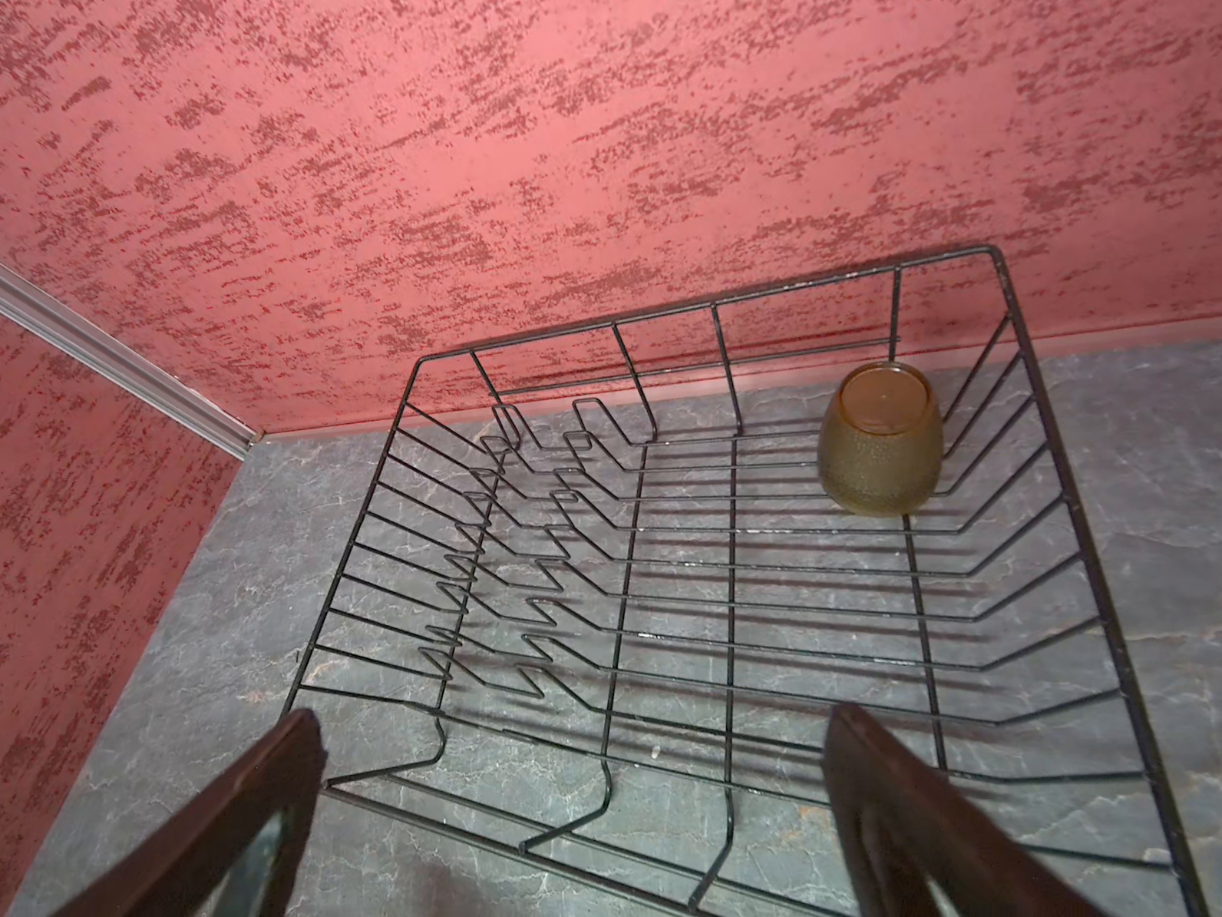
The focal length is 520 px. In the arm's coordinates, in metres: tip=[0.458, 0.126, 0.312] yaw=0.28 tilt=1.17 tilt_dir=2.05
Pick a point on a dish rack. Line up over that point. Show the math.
Dish rack: pixel (715, 303)
Where the gripper would land: (774, 826)
Offset right in the picture ~ 0.046 m (as if seen from straight overhead; perspective puts the point's pixel left of the landing spot)
Offset up in the picture ~ 0.283 m
Picture right, in the arm's axes = (cos(yaw), sin(yaw)) = (cos(0.28), sin(0.28)) = (0.961, 0.276)
Picture up, in the arm's axes = (-sin(yaw), cos(yaw)) = (-0.276, 0.961)
Move = offset right * picture right + offset up * picture up = 0.046 * (0.961, 0.276) + 0.283 * (-0.276, 0.961) = (-0.034, 0.285) m
Goal = tip + move = (0.458, 0.126) + (-0.034, 0.285) = (0.424, 0.411) m
Distance to move = sqrt((-0.034)**2 + 0.285**2) = 0.287 m
Lined up before moving (within 0.02 m)? 0.287 >= 0.02, so no
